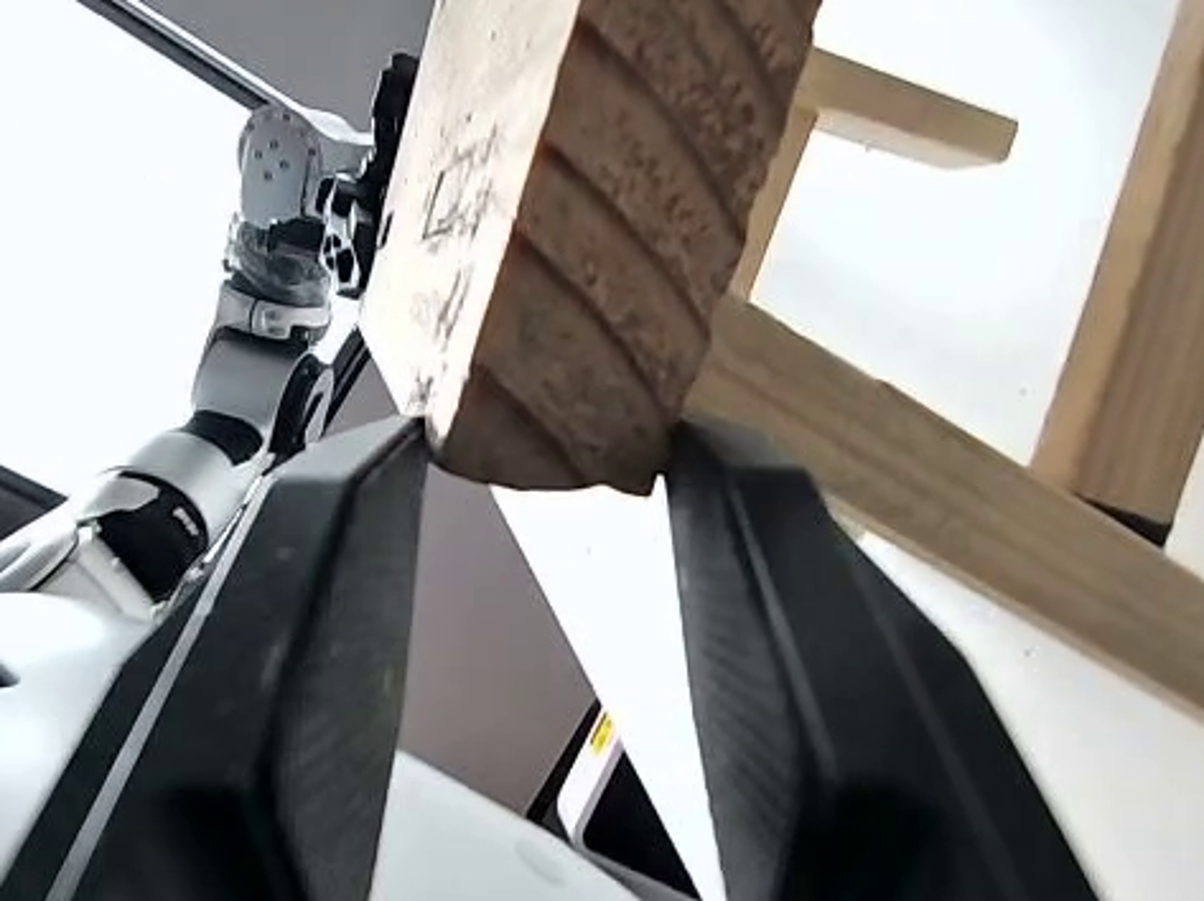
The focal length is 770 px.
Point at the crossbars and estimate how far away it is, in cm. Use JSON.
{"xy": [976, 507], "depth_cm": 11.6}
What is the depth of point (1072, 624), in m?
0.119
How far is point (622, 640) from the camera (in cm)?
47.4
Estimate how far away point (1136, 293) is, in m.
0.123
